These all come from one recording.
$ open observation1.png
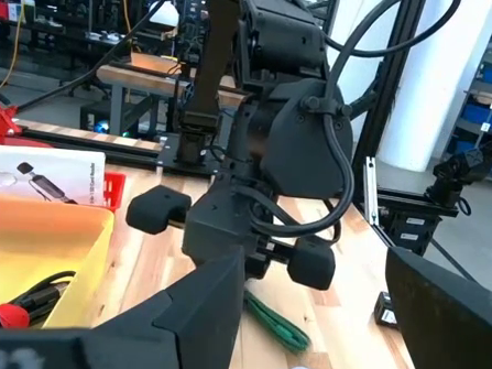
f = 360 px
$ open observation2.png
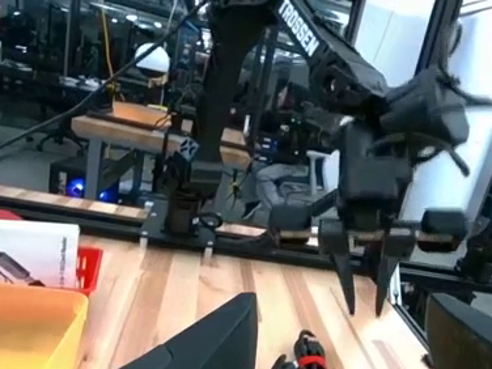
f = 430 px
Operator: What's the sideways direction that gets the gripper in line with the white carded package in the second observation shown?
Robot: left
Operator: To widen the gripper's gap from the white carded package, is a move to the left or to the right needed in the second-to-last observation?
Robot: right
